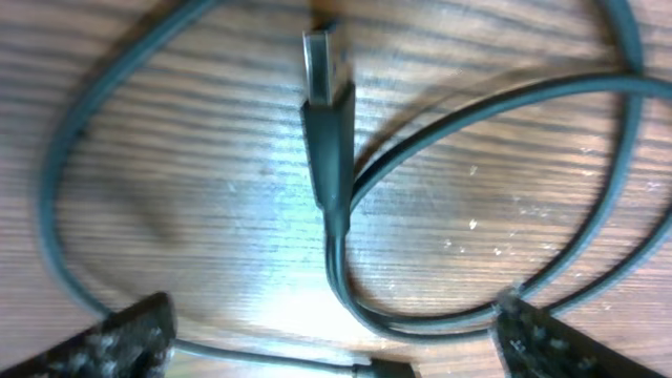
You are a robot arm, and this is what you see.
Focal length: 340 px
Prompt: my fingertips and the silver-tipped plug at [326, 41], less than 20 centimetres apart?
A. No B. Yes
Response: B.

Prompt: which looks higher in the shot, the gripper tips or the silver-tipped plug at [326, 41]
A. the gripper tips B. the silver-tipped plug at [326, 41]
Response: B.

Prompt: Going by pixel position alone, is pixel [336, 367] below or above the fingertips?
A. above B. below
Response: B.

